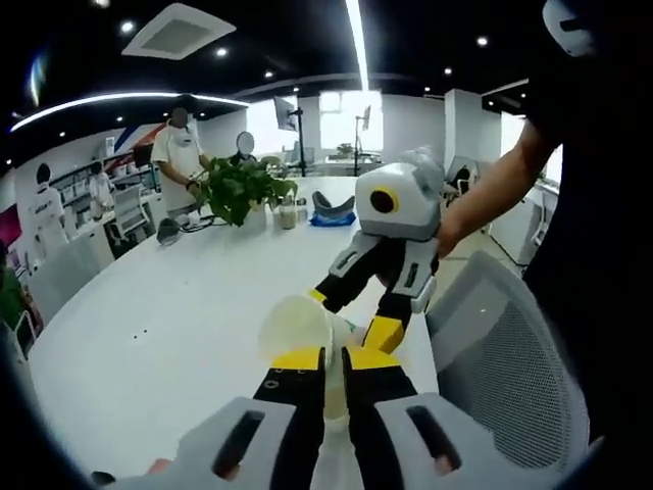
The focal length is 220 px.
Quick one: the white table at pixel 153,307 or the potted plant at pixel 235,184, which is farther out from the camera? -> the potted plant
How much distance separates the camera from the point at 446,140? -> around 4404 mm
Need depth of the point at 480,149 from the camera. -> around 3850 mm
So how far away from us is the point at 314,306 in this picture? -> around 128 mm
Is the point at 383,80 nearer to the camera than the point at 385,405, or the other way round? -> the point at 385,405
